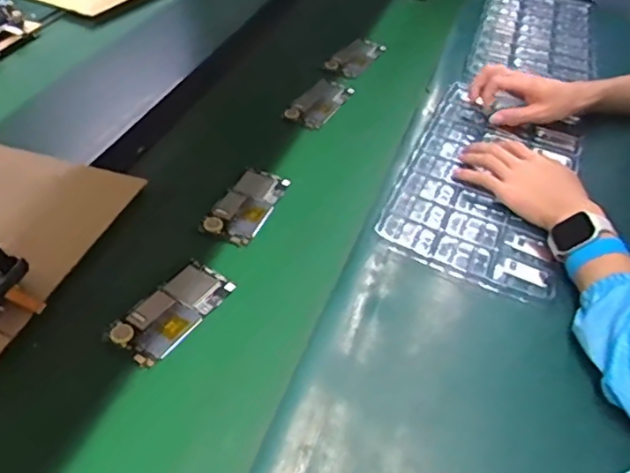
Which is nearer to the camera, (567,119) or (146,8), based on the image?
(567,119)

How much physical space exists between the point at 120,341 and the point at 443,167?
0.445 meters

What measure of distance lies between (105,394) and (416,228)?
366 millimetres

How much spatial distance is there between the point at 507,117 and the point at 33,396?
673mm

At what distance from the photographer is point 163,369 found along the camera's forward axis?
0.572 meters

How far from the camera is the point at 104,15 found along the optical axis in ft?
3.428

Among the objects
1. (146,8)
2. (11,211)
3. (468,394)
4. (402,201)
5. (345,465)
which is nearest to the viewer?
(345,465)

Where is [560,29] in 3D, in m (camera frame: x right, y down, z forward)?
(0.447, -0.377, 1.102)

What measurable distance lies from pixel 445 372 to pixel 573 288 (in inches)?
6.87

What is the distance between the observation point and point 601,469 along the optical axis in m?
0.497

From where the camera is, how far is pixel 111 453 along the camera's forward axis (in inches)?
20.73

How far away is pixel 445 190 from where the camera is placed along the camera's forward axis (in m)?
0.740

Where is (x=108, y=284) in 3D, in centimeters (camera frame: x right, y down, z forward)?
(-20.6, 4.8, 60.3)

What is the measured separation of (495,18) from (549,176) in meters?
0.504

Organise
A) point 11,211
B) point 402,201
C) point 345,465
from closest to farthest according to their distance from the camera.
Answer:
point 345,465 → point 11,211 → point 402,201

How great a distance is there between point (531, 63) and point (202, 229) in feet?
2.139

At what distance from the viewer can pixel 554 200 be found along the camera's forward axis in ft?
2.263

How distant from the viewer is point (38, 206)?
2.077 feet

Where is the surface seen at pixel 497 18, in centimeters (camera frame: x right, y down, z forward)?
(33.1, -39.7, 110.0)

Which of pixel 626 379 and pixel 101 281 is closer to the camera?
pixel 626 379

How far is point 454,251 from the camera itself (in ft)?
2.167

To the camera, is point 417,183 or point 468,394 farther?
point 417,183

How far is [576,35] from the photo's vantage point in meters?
1.074
